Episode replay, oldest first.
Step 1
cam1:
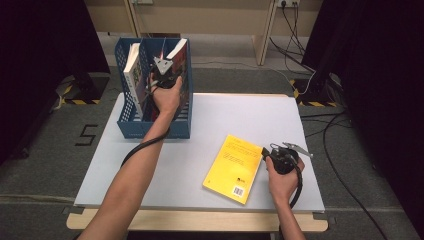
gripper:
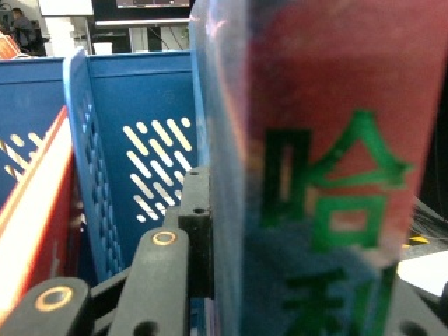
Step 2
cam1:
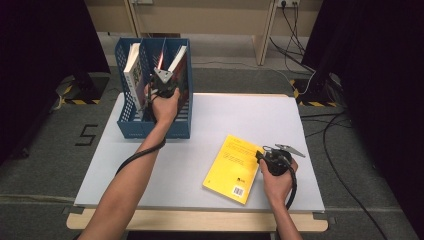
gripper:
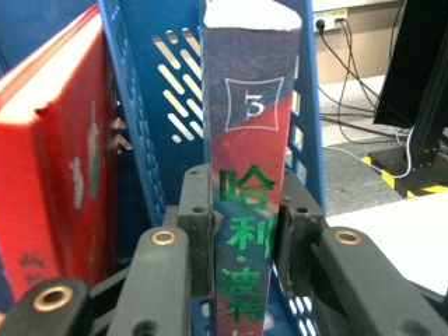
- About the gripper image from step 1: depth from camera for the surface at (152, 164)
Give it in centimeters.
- 23.2cm
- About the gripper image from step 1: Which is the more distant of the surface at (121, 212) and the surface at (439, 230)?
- the surface at (439, 230)
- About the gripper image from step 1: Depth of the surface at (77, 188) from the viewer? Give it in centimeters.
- 11.8cm
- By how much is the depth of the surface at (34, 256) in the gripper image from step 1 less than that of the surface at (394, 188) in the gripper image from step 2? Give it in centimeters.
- 129.1cm
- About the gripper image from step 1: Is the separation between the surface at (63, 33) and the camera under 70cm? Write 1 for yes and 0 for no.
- 0
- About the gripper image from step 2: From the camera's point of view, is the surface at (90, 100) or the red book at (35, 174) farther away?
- the surface at (90, 100)
